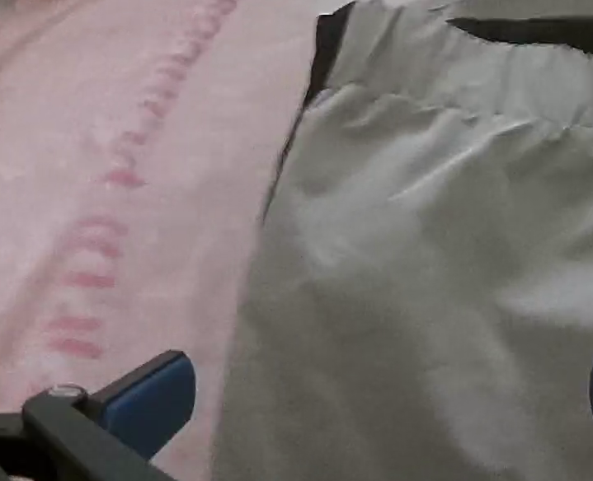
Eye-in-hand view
Operator: Compute the depth of the spot at (112, 254) in camera coordinates.
A: 11 inches
B: 7 inches
C: 19 inches
Robot: A
Operator: Which is nearer in depth, the spot at (171, 21) or the spot at (259, 63)?
A: the spot at (259, 63)
B: the spot at (171, 21)
Robot: A
Operator: At what distance from the camera does the spot at (181, 331) appear?
A: 10 inches
B: 17 inches
Robot: A
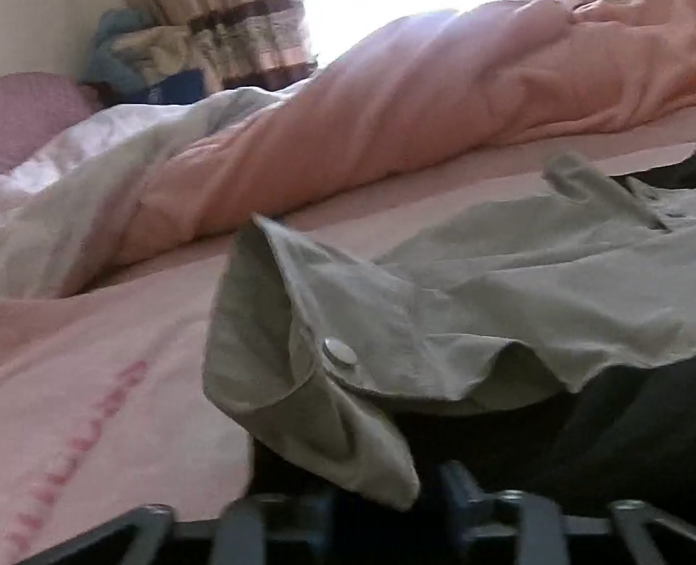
Operator: Compute the depth of the spot at (553, 477) in camera coordinates.
A: 8 inches
B: 2 inches
C: 3 inches
D: 5 inches
Robot: D
Operator: Which is nearer in depth, the spot at (383, 474) or the spot at (508, 67)?
A: the spot at (383, 474)
B: the spot at (508, 67)
Robot: A
Operator: At what distance from the camera does the spot at (19, 216) appear?
A: 118 inches
B: 25 inches
C: 256 inches
D: 54 inches
Robot: B
